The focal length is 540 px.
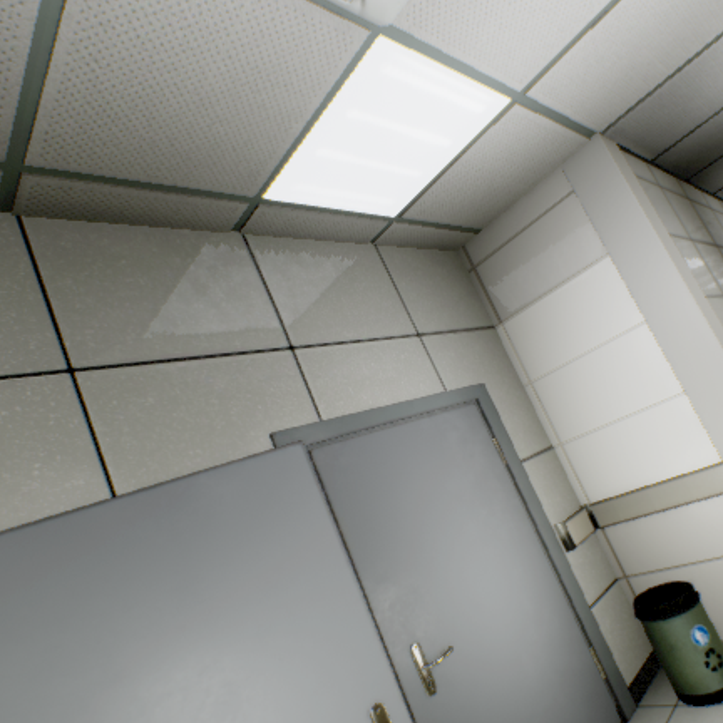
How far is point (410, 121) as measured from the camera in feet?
8.50

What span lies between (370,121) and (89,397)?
1.67 meters

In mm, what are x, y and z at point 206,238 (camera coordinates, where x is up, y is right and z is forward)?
(607, -760, 2772)

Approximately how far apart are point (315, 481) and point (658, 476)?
2.45 meters

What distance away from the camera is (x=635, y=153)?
3833 mm

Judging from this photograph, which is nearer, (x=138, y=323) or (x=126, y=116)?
(x=126, y=116)

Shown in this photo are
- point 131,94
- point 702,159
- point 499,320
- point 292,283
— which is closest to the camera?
point 131,94

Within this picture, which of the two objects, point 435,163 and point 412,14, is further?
point 435,163

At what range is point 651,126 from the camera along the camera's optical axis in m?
3.55

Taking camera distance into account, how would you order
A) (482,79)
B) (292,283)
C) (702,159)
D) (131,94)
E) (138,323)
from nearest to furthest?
1. (131,94)
2. (138,323)
3. (482,79)
4. (292,283)
5. (702,159)

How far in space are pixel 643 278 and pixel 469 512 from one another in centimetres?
182

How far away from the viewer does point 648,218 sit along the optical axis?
10.6 ft

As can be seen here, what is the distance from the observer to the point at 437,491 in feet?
9.47

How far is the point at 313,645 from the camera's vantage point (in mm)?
1815

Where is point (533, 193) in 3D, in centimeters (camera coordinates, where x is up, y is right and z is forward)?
(118, 123, 376)

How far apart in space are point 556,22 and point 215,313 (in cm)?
199

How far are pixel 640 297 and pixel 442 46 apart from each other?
77.6 inches

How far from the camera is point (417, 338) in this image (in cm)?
343

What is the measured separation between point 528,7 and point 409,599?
2.61m

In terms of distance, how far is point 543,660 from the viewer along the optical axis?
2.77 metres

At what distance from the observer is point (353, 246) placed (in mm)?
3473

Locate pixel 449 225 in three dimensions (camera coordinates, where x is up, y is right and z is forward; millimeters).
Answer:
(957, 636, 3798)

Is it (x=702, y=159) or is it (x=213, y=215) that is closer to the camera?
(x=213, y=215)
